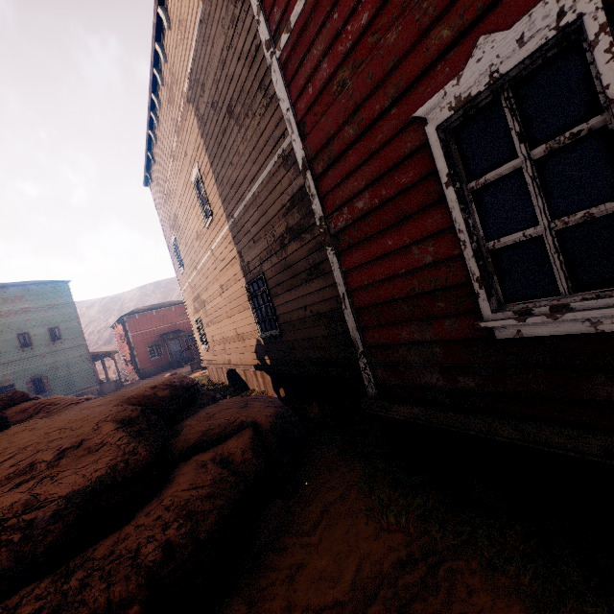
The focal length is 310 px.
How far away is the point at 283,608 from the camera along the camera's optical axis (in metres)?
2.44

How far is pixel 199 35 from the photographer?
698 centimetres

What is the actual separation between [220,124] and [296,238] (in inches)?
152

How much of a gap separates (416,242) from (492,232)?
3.48 m

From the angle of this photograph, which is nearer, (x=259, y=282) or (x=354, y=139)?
(x=354, y=139)

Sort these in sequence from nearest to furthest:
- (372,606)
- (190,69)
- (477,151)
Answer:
1. (372,606)
2. (477,151)
3. (190,69)

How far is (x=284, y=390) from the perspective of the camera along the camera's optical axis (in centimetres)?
834

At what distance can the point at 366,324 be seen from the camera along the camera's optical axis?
3.30 m

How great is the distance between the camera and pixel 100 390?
28.4 m

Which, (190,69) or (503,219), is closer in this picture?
(503,219)

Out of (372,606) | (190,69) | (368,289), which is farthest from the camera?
(190,69)

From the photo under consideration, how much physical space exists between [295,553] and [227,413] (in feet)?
7.90

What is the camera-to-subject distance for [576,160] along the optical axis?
7531 millimetres

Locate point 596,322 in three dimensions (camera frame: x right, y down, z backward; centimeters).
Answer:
(156, 9, -166)

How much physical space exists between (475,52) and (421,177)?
745 millimetres

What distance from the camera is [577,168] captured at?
7.48 meters

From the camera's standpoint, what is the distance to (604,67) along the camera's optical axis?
1.42 meters

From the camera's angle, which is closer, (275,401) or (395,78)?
(395,78)

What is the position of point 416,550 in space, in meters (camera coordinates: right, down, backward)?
(0.93, 2.05, -2.59)

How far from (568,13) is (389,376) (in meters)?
2.78

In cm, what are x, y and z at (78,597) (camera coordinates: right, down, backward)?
(-167, 212, -224)

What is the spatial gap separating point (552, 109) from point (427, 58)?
7405mm

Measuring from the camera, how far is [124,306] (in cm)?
7988
